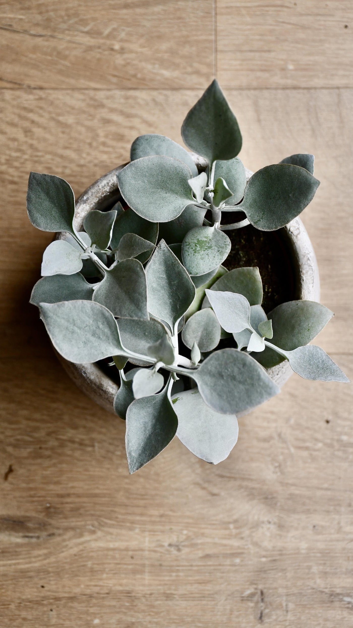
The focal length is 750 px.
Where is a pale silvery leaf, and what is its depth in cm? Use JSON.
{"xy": [149, 427], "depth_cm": 34.5}
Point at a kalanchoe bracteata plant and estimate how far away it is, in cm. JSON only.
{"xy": [178, 284], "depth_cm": 35.2}
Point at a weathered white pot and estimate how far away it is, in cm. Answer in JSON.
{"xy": [291, 240], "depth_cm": 41.2}
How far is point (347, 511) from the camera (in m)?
0.533
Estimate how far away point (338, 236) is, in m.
0.532
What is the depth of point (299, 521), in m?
0.530
